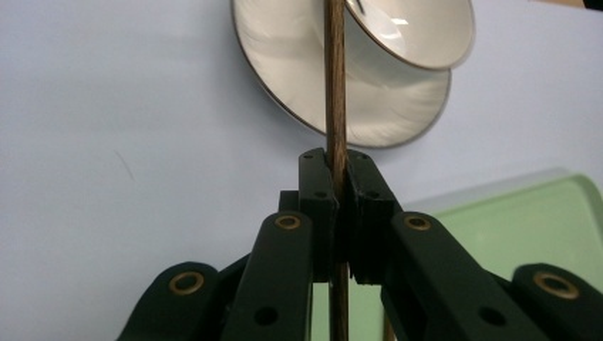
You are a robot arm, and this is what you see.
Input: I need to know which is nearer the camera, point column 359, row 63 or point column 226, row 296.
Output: Point column 226, row 296.
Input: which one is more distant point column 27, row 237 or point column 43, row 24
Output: Point column 43, row 24.
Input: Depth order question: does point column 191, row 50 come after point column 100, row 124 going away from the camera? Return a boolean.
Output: True
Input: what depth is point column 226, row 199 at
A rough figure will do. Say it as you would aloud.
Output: One hundred ninety-six millimetres.
